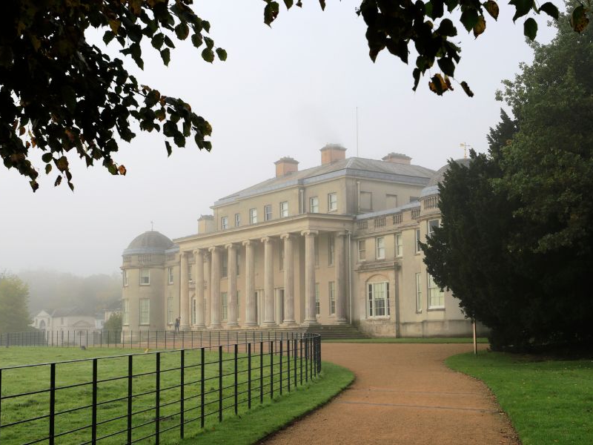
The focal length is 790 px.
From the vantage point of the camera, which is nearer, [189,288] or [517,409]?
[517,409]

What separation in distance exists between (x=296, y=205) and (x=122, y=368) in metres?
39.5

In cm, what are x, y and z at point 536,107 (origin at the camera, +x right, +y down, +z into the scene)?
(805, -384, 2640)

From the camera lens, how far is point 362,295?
57.9 m

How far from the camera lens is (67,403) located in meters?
18.2

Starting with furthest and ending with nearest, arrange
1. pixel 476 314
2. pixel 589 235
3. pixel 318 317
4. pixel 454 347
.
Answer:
pixel 318 317, pixel 454 347, pixel 476 314, pixel 589 235

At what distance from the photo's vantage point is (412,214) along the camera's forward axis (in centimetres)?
5448

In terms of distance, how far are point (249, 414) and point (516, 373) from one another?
36.0ft

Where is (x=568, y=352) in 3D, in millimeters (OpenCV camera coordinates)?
(10151, 4849, 29299)

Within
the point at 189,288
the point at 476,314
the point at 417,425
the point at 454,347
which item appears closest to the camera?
the point at 417,425

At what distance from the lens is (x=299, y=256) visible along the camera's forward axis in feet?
210

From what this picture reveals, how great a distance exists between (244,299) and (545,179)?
46430mm

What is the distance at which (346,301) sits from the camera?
59627mm

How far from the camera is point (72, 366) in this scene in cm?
3108

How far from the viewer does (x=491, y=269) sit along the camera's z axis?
2954 centimetres

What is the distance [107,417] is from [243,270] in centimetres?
5397

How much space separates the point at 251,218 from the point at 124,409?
185ft

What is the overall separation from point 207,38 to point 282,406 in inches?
376

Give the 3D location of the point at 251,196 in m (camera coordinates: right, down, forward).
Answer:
(-4.13, -2.43, 73.03)

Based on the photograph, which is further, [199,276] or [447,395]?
[199,276]

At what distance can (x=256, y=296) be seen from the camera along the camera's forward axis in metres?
68.1

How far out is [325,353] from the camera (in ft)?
122

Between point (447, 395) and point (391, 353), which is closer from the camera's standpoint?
point (447, 395)
